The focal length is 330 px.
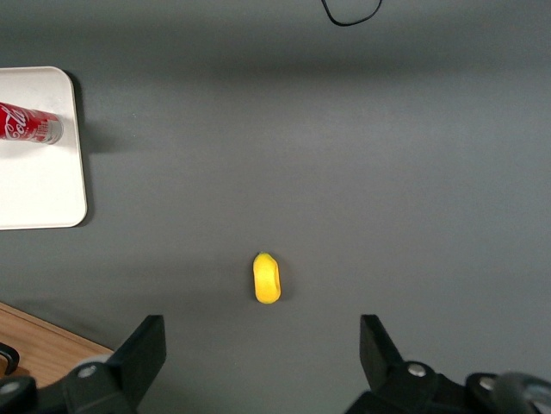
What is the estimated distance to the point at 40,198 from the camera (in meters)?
0.573

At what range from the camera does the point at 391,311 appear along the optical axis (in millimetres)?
605

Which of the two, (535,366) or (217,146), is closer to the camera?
(217,146)

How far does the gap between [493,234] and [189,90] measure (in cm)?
58.9

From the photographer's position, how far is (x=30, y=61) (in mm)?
547

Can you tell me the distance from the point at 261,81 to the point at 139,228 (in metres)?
0.330

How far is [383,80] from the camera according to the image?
0.557m

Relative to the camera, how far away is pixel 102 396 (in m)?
0.082

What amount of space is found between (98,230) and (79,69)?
0.898 ft

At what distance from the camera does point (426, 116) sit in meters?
0.565

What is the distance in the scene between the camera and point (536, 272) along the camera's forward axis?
0.600 metres

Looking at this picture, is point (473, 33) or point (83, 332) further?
point (83, 332)

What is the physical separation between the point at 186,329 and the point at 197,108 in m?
0.395

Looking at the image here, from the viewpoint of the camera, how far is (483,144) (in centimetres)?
57.2

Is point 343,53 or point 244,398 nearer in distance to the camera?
point 343,53

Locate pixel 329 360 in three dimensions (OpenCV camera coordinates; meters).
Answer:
(0.093, 0.286, 0.615)

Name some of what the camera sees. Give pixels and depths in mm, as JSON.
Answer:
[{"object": "waxy oval lemon", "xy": [267, 278], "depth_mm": 537}]

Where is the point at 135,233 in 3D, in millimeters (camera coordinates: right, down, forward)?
(-253, 46, 582)
